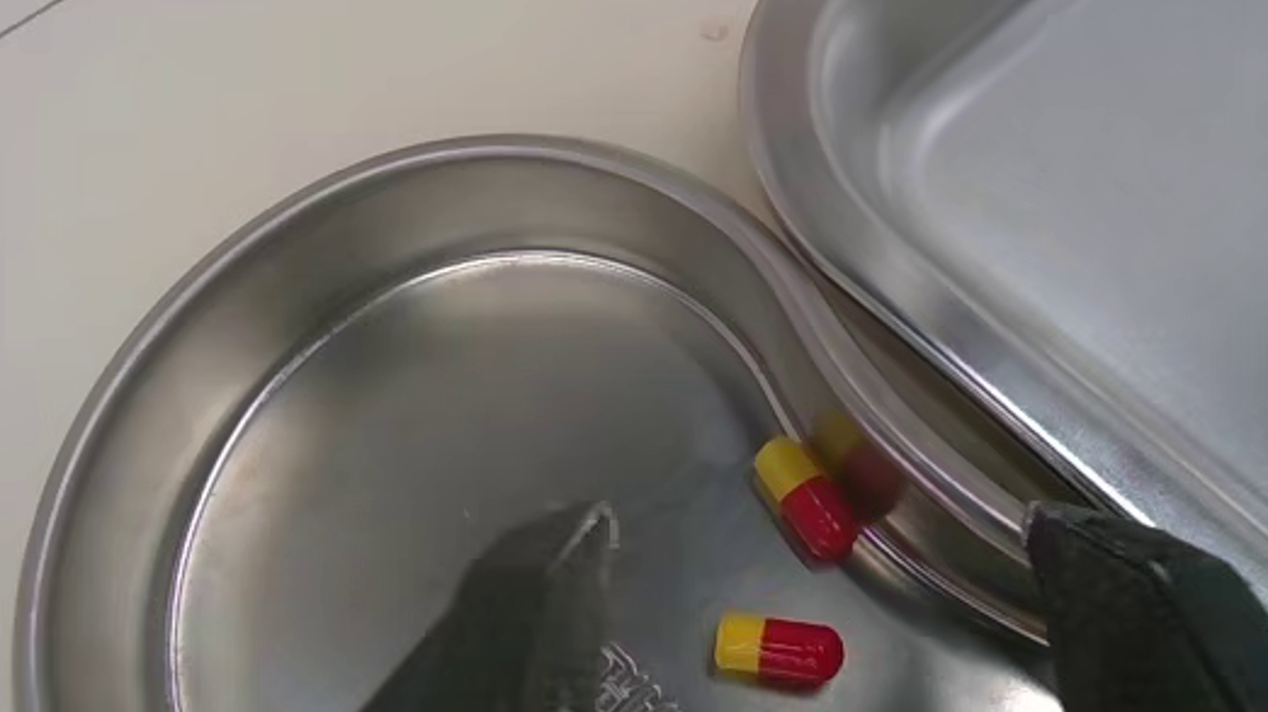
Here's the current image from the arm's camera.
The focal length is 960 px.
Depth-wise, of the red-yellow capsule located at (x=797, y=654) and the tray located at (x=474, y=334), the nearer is the red-yellow capsule.
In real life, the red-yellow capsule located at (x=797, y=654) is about 17 mm long.
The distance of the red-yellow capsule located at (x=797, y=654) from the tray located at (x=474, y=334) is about 75 mm.
